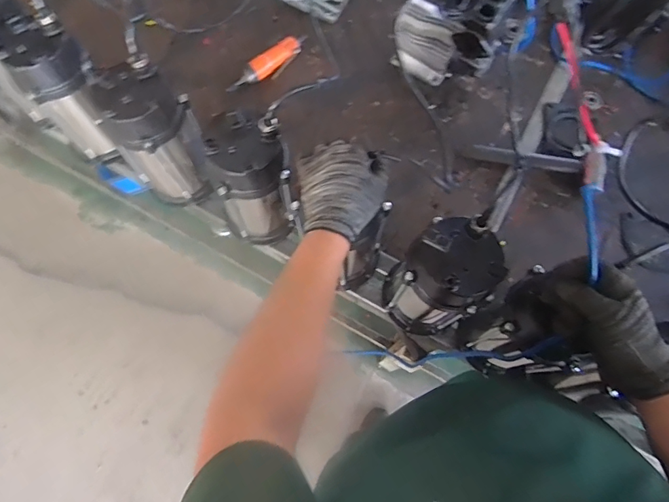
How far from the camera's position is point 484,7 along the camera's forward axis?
0.785 m

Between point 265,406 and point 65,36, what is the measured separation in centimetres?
66.6

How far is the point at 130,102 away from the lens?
0.655m

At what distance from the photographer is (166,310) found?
62.55 inches

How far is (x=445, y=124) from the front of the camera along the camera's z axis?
934 mm

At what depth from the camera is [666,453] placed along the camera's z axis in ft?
1.504

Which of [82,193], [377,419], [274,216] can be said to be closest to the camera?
[274,216]

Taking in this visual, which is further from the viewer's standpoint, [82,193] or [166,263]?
[82,193]

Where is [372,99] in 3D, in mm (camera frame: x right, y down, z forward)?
(83, -328, 954)

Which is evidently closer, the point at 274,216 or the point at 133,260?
the point at 274,216

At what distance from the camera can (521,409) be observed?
1.480 feet

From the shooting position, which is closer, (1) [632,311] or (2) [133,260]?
(1) [632,311]

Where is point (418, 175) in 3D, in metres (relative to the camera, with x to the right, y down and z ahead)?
(0.167, -0.149, 0.875)

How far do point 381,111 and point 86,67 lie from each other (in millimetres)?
560

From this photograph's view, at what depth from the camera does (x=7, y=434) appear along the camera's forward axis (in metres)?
1.490

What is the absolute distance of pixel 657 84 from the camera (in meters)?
0.969

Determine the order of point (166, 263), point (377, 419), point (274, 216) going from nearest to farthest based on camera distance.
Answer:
1. point (274, 216)
2. point (377, 419)
3. point (166, 263)

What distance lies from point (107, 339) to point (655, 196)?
1.647 metres

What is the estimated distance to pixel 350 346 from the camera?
1.488 meters

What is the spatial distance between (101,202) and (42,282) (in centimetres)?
36.8

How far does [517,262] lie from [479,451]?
562 mm

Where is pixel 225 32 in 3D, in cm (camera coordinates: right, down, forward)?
(-25.3, -50.6, 102.5)

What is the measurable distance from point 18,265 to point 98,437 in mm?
740
